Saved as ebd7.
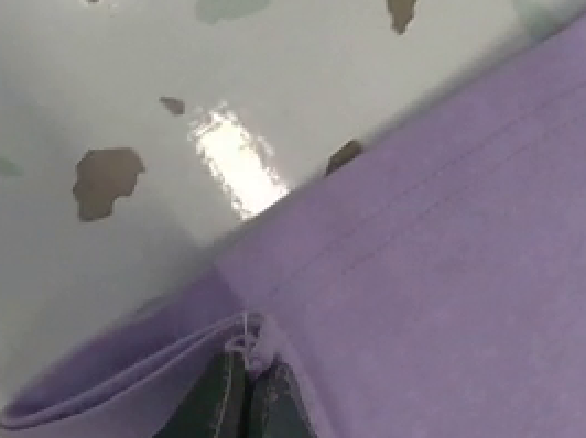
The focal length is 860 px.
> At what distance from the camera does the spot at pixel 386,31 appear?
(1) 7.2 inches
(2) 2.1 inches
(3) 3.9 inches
(1)
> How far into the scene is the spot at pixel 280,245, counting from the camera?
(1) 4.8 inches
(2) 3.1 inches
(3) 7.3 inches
(3)
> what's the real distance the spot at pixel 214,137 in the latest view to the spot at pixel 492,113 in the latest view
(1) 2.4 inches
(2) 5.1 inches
(1)
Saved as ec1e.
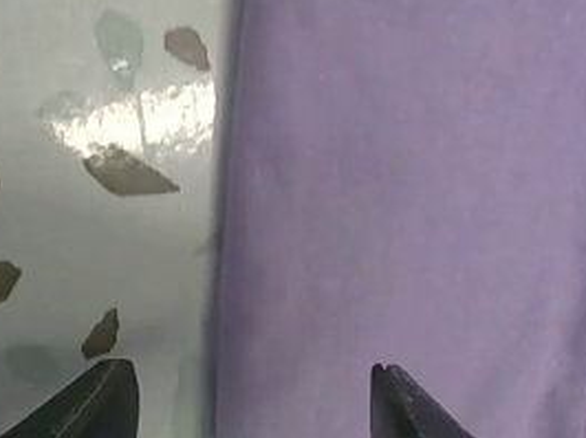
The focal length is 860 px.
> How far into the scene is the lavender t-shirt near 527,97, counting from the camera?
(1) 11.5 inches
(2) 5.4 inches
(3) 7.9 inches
(3)
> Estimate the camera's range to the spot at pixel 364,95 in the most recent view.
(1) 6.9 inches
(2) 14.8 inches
(1)
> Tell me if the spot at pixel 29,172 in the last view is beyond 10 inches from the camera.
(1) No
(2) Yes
(1)
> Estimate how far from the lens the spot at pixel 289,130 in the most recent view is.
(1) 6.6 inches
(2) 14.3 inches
(1)
